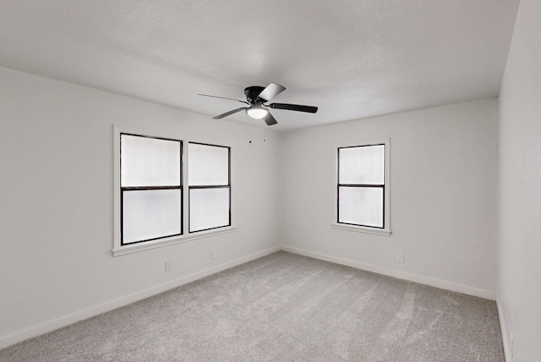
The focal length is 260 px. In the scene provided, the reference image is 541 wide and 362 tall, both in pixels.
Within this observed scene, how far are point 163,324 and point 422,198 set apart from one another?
3719mm

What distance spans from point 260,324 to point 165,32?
2.79m

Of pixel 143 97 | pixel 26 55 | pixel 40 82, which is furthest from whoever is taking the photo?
pixel 143 97

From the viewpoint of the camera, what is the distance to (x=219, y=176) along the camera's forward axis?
14.5 feet

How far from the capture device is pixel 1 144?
239 centimetres

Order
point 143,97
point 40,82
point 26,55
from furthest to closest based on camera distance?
point 143,97 → point 40,82 → point 26,55

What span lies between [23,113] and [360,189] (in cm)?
447

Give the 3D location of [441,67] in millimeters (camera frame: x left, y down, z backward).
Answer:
(-1567, -1040, -2360)

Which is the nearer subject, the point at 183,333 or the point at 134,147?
the point at 183,333

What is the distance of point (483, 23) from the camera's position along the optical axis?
5.52 ft

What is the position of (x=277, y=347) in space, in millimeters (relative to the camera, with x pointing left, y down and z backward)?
(-63, 1513, -2358)

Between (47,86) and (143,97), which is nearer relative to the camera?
(47,86)

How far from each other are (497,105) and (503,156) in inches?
45.1

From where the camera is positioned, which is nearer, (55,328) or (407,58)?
(407,58)

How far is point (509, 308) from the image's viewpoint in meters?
2.08

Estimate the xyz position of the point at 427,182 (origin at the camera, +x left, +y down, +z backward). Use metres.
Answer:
(-2.25, 0.02, -3.71)

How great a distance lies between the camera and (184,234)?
12.6 ft

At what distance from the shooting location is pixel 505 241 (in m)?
2.30

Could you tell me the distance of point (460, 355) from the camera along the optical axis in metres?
2.23

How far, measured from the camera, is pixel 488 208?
326 cm

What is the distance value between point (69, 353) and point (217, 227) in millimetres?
2378

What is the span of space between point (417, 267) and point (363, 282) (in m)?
0.82

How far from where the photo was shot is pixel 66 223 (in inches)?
109
